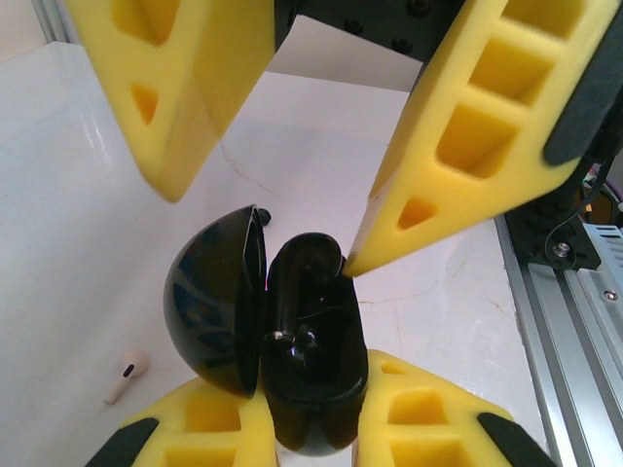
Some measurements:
Depth to the spot at pixel x=93, y=86, please. Measure in centimeters. Leave out the unit.
53.8

Which is nearer to us in this shot, the spot at pixel x=466, y=124 or the spot at pixel x=519, y=413?
spot at pixel x=466, y=124

Distance of the spot at pixel x=165, y=61 from the lens, in centimeters? Leave out the unit.
6.2

Please tell me the depth of the spot at pixel x=304, y=430 as seen from the camera. Measure in centimeters. Leave out the unit.
6.8

